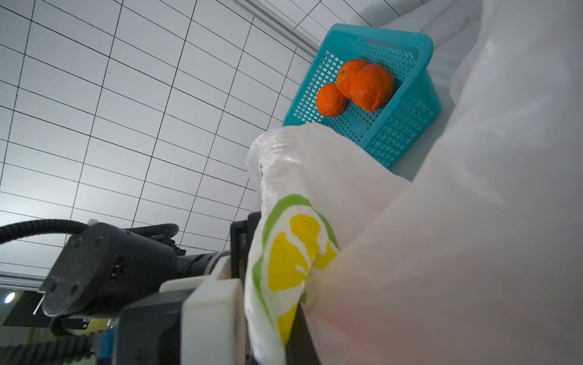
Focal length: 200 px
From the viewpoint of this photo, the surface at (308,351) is 60 mm away.
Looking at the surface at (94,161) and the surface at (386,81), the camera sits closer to the surface at (386,81).
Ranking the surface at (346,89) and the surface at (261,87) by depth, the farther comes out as the surface at (261,87).
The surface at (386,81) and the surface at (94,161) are 818 mm apart.
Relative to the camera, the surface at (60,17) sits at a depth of 527 mm.
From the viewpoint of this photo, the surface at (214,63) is 666 mm away.
